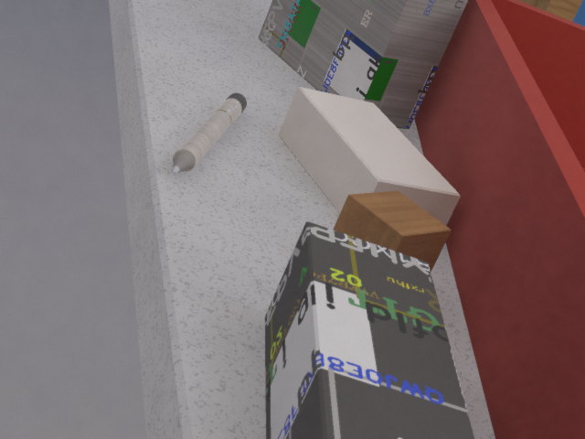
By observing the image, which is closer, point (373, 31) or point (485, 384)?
point (485, 384)

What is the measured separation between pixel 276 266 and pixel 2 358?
3.914 feet

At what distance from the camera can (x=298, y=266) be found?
15.87 inches

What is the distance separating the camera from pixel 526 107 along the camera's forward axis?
0.508 meters

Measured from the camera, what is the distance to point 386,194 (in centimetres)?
48.2

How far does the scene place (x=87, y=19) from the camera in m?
2.854

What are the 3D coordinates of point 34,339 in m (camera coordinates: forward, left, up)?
(1.659, 0.337, -0.157)

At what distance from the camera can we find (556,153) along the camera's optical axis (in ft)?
1.512

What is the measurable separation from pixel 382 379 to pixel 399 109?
335 millimetres

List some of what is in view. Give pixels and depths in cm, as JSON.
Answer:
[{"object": "box", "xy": [360, 153], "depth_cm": 53.1}]

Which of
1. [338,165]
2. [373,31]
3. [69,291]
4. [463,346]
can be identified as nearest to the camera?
[463,346]

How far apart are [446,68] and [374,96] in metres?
0.045

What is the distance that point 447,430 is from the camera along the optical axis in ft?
1.083

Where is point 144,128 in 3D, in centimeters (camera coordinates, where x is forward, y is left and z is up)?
(54.1, 6.3, 3.9)

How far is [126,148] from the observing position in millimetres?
569

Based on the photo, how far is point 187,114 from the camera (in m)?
0.570

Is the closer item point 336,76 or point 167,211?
point 167,211

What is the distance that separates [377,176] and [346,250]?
113mm
